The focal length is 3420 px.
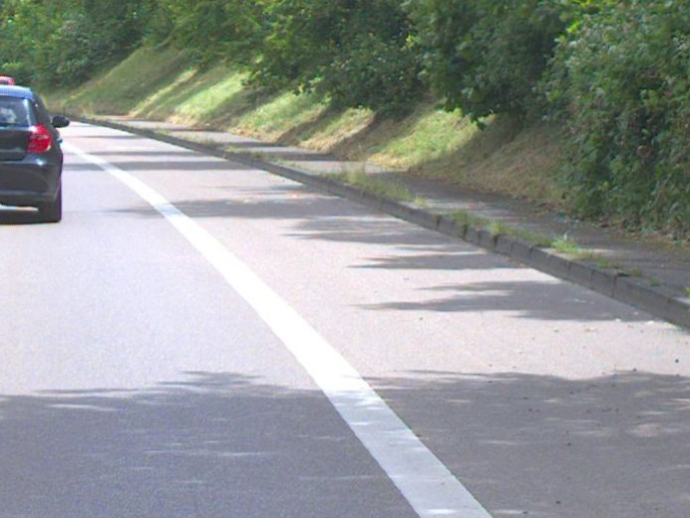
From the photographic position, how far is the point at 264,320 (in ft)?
68.8

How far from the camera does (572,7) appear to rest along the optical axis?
38.7 m

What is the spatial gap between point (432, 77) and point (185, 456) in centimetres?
4283

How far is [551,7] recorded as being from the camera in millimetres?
39073

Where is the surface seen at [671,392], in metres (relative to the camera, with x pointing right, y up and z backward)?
(1.58, -0.64, -16.72)

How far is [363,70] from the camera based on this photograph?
6628 centimetres

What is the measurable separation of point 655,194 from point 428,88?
2557 cm

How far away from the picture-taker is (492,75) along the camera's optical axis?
46.2 m

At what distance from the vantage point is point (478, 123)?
51924mm

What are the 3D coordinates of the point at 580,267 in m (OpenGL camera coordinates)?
(1.81, -0.07, -26.43)

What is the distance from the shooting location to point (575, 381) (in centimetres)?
1733

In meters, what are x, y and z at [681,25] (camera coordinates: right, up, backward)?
(2.99, 2.06, -30.52)

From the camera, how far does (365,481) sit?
42.7 ft

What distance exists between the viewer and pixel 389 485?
510 inches
